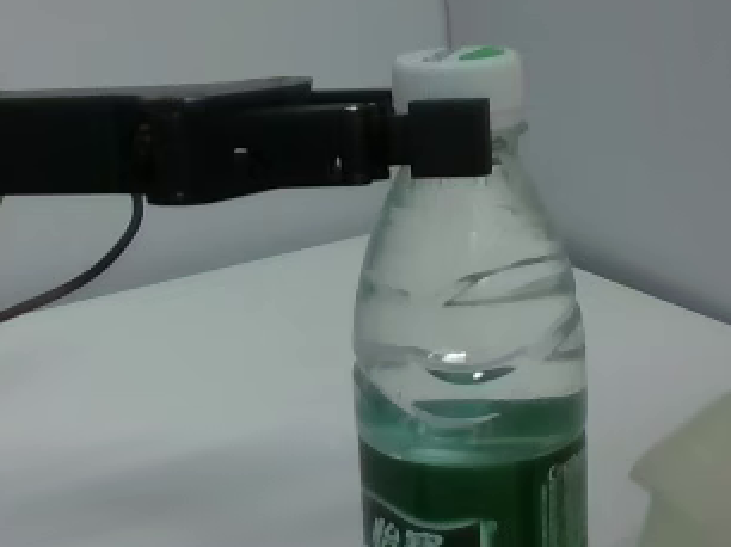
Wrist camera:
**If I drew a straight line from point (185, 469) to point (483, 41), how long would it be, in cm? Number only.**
37.2

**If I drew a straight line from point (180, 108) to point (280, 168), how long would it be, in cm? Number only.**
2.7

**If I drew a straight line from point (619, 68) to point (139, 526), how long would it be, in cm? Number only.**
34.1

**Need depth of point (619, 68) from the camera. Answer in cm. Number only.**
71.1

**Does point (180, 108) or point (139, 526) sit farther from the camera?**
point (139, 526)

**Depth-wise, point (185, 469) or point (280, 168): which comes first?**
point (280, 168)

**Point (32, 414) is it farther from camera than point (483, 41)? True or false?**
false

